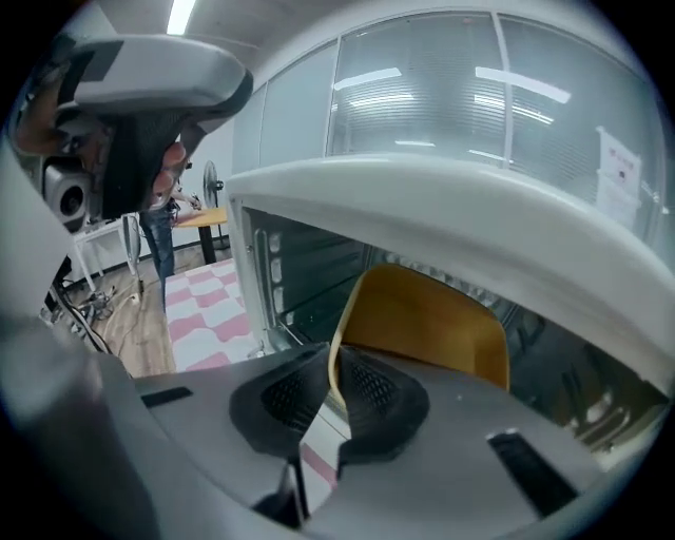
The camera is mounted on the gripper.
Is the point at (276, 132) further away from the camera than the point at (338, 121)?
Yes
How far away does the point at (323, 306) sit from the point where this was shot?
28.6 cm
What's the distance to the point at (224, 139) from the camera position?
191.9 cm
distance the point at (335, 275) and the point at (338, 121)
119.4 cm
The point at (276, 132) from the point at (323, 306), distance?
185.0 cm
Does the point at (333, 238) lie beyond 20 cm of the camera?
Yes
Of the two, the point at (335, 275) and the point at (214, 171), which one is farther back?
The point at (214, 171)
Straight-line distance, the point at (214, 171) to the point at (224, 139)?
58.7 cm
